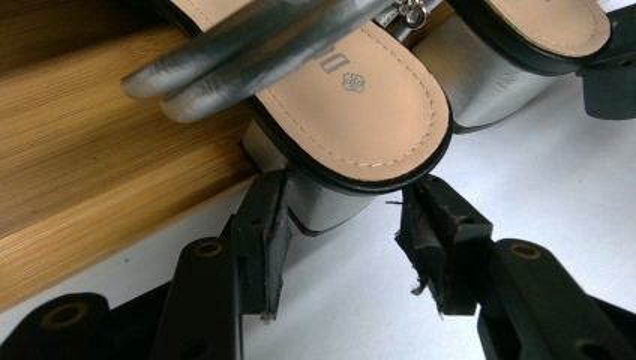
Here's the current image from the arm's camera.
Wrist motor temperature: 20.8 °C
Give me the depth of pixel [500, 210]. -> 0.165 m
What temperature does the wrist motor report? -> 20.8 °C
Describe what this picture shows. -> A robot gripper's black fingers are at the silver heel of a sandal with a tan insole, with another shoe beside it and a wooden surface to the left.
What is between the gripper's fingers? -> The heel of a sandal
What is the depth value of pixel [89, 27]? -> 0.138 m
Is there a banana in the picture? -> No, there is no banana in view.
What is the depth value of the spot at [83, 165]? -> 0.122 m
